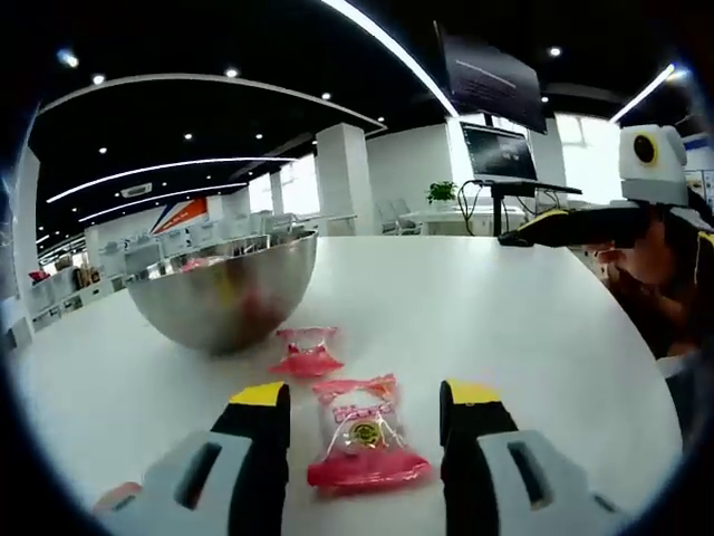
From point (279, 313) to the white table located at (480, 325) it is 6.8 inches.
From the steel bowl located at (224, 295) to point (302, 151) it is 234.2 inches.
From point (264, 231) to point (204, 250) it is 94.9 inches.
